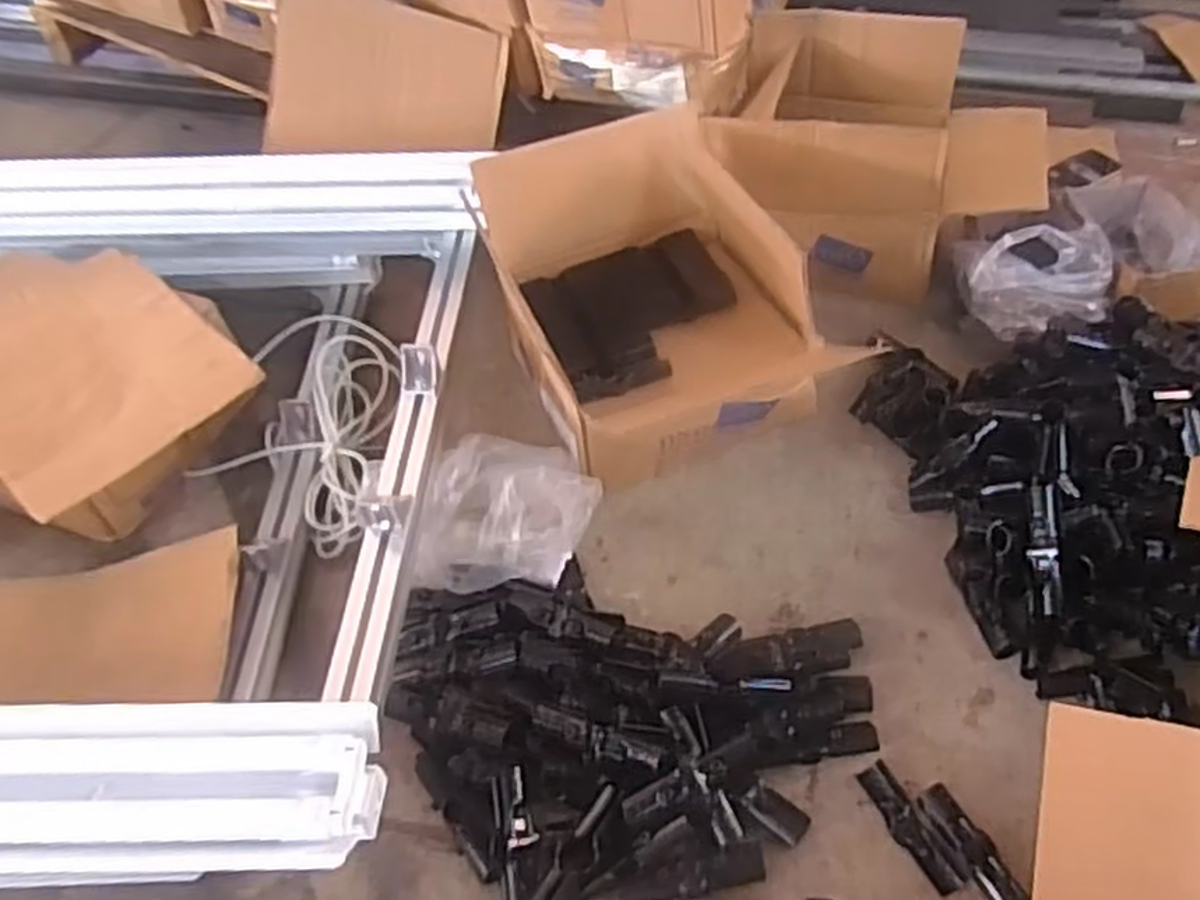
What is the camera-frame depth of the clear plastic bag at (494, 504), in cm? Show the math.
Edge pixels: (420, 514), (594, 513)
Physical span across the line of sight ≈ 18.5 cm
Span in the image = √((594 - 420)² + (514 - 513)²) = 174 px
Focal length ≈ 960 px
Distance = focal length · physical span / span in the image = 960 · 18.5 / 174 = 102.1 cm
